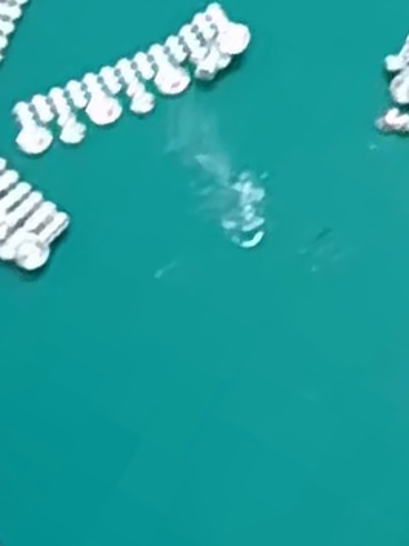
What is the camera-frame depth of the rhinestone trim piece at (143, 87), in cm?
33.8
